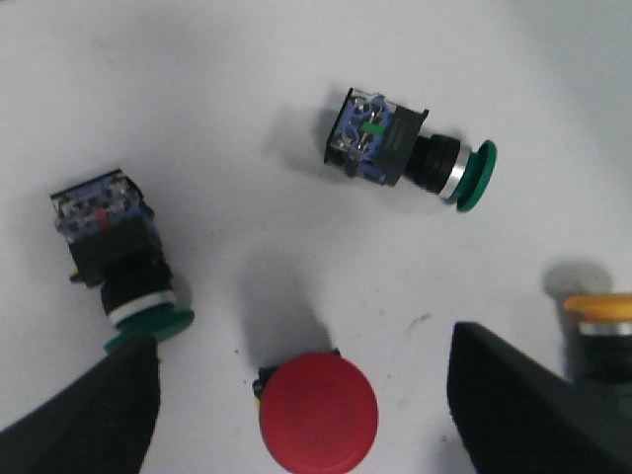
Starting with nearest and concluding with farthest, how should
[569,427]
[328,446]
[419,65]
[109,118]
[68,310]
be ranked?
[569,427] → [328,446] → [68,310] → [109,118] → [419,65]

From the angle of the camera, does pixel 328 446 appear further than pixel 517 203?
No

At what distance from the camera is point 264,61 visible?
0.269m

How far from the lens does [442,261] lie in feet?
0.824

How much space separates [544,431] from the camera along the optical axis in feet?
0.244

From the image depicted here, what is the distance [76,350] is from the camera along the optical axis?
0.749 ft

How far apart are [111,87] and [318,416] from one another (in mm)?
205

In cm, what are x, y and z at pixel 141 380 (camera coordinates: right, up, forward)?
(-3.4, -3.2, 9.6)

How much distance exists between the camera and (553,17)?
29.1 centimetres

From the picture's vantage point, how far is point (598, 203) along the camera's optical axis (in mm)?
265

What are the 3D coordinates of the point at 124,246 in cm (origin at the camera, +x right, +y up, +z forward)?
(-8.4, -1.4, 21.3)

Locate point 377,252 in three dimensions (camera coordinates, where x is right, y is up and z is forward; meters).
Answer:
(0.032, -0.019, 0.250)

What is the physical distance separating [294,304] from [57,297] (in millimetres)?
113

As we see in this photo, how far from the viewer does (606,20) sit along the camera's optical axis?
0.962 feet

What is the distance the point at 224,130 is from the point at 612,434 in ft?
0.736

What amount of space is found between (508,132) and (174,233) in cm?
18.8

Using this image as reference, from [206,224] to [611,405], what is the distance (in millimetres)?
202

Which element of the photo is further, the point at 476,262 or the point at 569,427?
the point at 476,262

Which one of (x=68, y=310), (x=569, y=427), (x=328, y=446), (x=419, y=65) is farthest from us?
(x=419, y=65)

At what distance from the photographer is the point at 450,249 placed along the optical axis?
0.829ft

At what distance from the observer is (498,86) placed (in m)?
0.277

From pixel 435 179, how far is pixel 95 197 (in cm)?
15.7

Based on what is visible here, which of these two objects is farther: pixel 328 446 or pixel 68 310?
pixel 68 310
